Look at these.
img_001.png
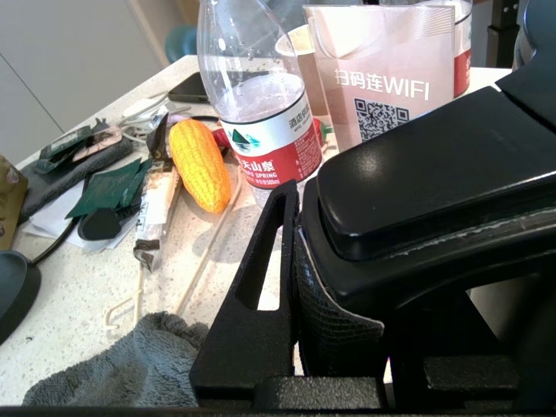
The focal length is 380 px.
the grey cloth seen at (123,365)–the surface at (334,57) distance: 9.6 inches.
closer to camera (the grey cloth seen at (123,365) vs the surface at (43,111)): The grey cloth seen at (123,365).
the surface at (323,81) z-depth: 10.7 inches.
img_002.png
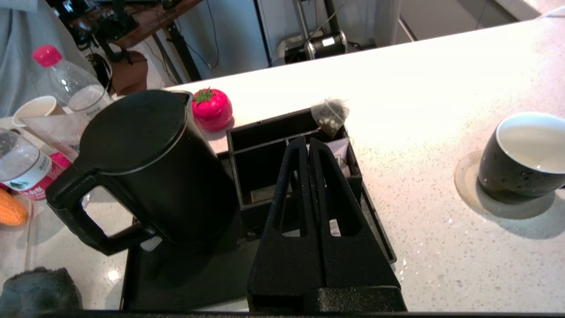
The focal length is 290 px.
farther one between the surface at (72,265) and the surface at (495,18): The surface at (495,18).
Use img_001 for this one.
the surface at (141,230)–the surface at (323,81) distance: 8.0 inches.
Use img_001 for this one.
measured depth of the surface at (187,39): 39.2 inches.
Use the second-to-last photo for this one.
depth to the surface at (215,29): 8.5 inches.
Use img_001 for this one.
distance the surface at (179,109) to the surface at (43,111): 50.0 inches.
